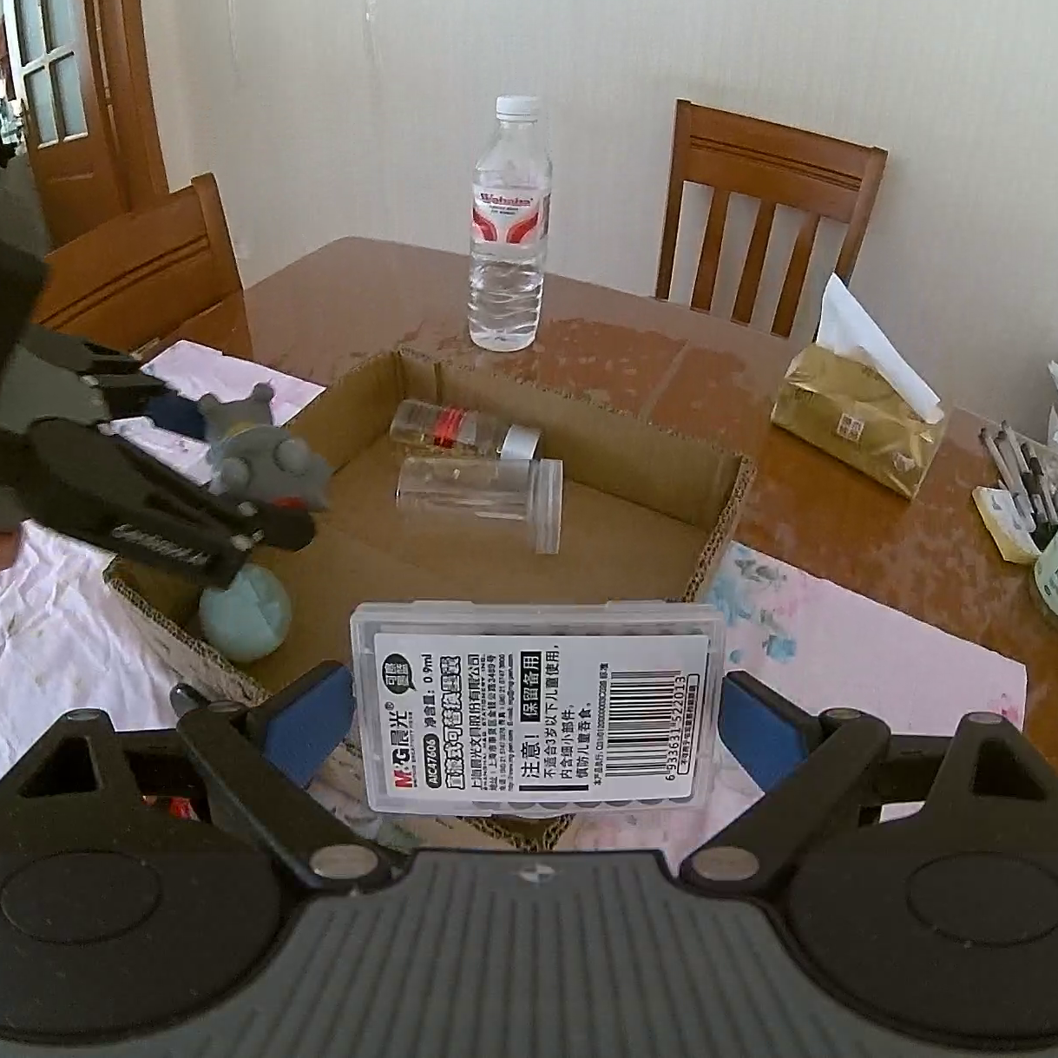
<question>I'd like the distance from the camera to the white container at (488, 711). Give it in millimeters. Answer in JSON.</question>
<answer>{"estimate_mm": 131}</answer>
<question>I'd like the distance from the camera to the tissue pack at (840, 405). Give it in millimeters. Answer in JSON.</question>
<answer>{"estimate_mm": 438}</answer>
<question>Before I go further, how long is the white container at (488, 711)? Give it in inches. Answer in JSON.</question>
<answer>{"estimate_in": 3.0}</answer>
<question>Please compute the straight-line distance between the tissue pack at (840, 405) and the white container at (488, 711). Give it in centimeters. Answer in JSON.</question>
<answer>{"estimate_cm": 40.6}</answer>
